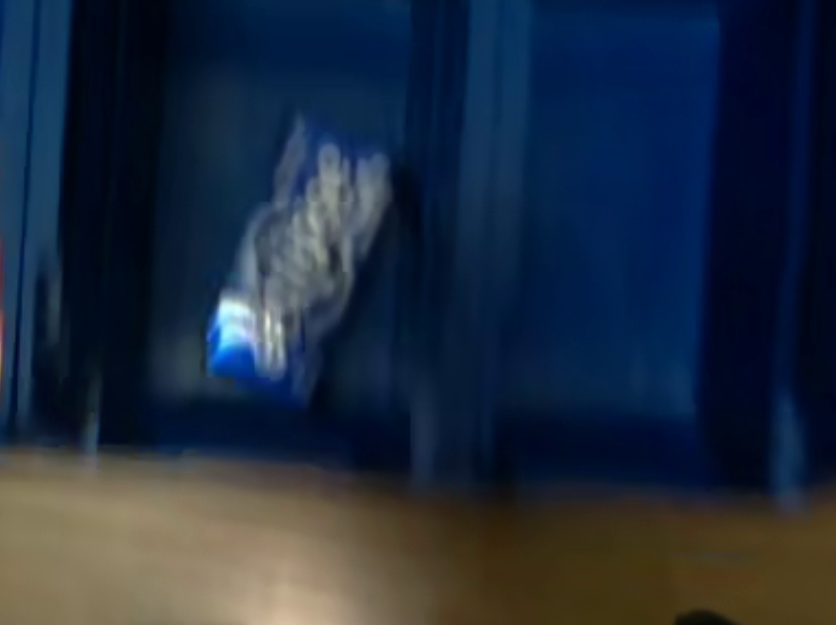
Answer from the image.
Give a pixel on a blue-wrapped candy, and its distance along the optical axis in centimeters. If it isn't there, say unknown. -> <295, 253>, 21 cm
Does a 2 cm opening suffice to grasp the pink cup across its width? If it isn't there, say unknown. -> unknown
